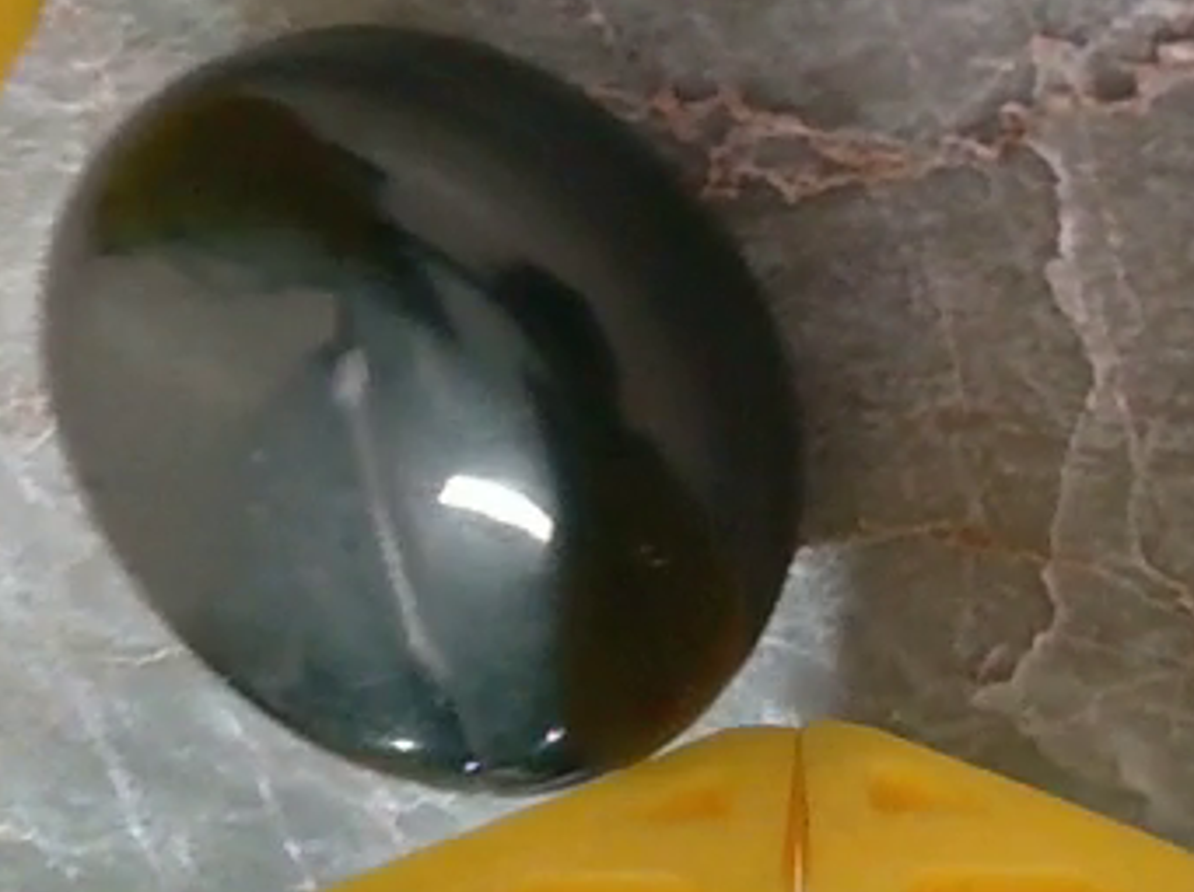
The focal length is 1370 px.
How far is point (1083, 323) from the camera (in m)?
0.078
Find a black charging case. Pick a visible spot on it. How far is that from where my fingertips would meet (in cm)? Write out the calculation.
Where the fingertips would meet: at (800, 782), depth ≈ 9.3 cm
Black charging case: at (418, 404), depth ≈ 7.2 cm
Ahead = object depth − fingertip depth = 7.2 − 9.3 = -2.1 cm
Right of the fingertips ≈ -2.0 cm
Down from the fingertips ≈ -2.8 cm
Straight-line distance = √(ahead² + right² + down²) = √((-2.1)² + (-2.0)² + (-2.8)²) = 4.0 cm
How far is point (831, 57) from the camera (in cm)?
7.7
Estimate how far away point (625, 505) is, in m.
0.073
